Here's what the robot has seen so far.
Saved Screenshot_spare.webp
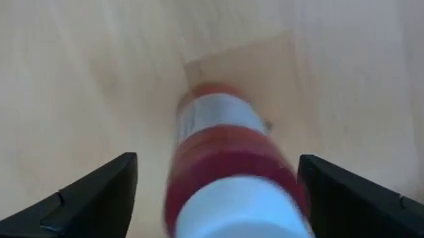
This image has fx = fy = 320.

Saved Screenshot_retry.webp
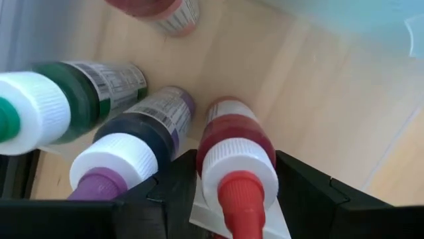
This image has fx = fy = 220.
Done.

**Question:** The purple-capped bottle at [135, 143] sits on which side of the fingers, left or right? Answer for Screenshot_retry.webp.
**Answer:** left

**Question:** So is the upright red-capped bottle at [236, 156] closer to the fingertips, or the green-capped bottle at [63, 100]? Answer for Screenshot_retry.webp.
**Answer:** the upright red-capped bottle

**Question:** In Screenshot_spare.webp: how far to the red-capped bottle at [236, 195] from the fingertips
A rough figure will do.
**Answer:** approximately 5 cm

